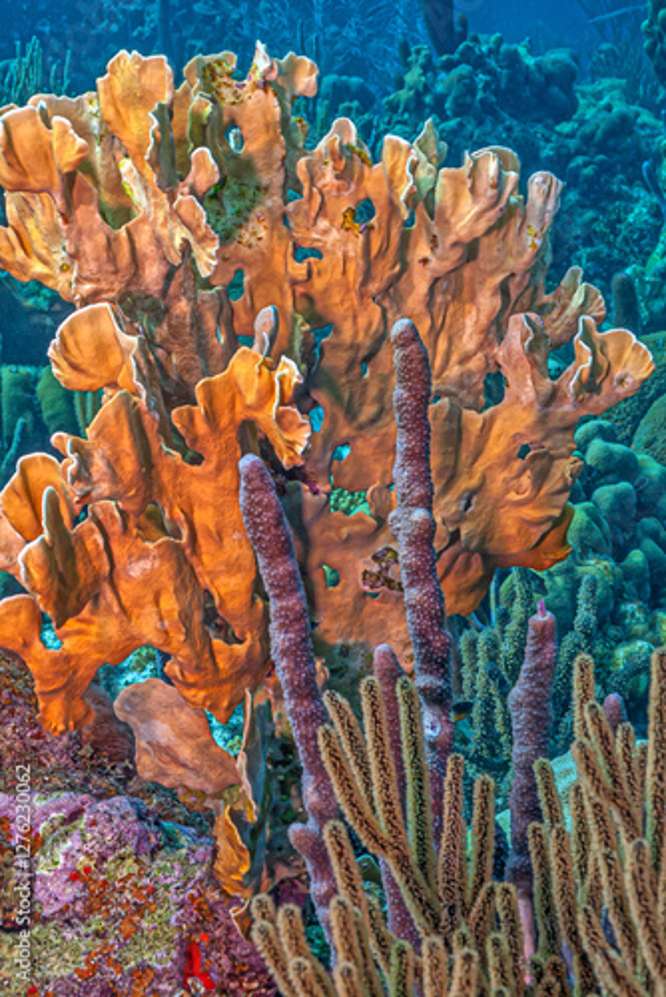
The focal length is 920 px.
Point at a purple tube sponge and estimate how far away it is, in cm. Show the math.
Pixel: (419, 551)
Endpoints: (403, 320), (439, 838)
Size in the image = √((439 − 403)² + (838 − 320)²) = 519 px
Real size ≈ 40.0 cm
Depth = focal length × real size / size in the image = 920 × 40.0 / 519 = 70.9 cm
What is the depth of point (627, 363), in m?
0.796
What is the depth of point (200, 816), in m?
0.864
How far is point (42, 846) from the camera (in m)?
0.761
